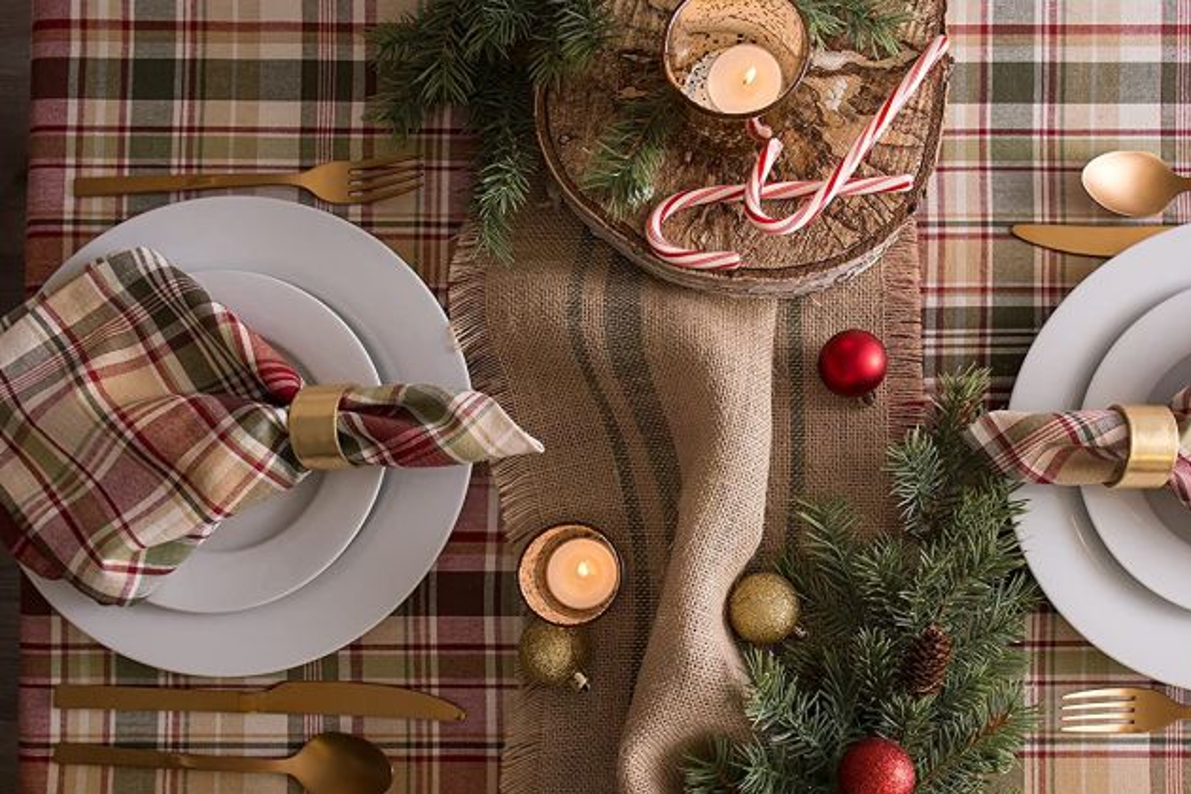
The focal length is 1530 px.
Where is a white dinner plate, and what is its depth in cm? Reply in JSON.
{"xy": [401, 496], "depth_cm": 85.8}
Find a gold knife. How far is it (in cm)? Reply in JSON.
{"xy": [261, 700], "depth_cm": 88.2}
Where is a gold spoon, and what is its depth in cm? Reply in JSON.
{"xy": [1161, 182], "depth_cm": 88.5}
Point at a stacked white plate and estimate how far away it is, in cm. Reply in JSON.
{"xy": [1150, 534], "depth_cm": 84.7}
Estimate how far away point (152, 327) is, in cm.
83.5
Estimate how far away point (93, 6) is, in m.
0.886
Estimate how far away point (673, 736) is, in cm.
83.2
